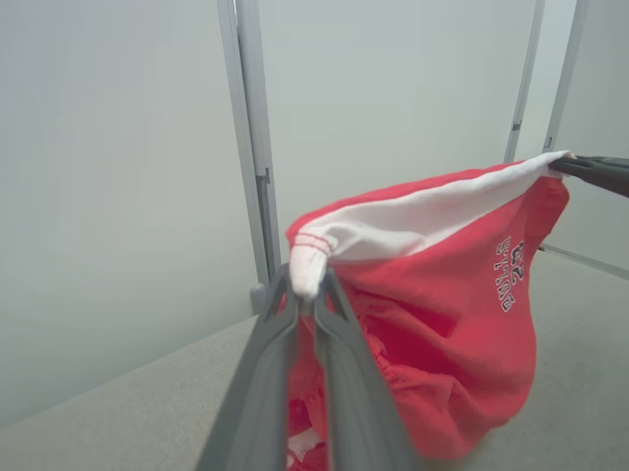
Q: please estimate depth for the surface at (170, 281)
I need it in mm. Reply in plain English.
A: The surface at (170, 281) has a depth from the camera of 641 mm.
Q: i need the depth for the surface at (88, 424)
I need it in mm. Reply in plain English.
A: The camera is separated from the surface at (88, 424) by 280 mm.
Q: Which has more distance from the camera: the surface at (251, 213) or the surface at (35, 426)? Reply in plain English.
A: From the camera's viewpoint, the farther of the surface at (35, 426) and the surface at (251, 213) is the surface at (251, 213).
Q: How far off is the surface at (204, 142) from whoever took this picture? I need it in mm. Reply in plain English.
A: The surface at (204, 142) is at a depth of 592 mm.
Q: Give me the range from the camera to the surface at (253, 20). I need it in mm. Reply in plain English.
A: The distance from the camera to the surface at (253, 20) comes out to 574 mm.
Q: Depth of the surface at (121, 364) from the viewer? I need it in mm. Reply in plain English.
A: In camera coordinates, the surface at (121, 364) has a depth of 619 mm.
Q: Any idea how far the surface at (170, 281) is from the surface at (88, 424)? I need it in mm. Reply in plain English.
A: A string stretched from the surface at (170, 281) to the surface at (88, 424) would measure 379 mm.
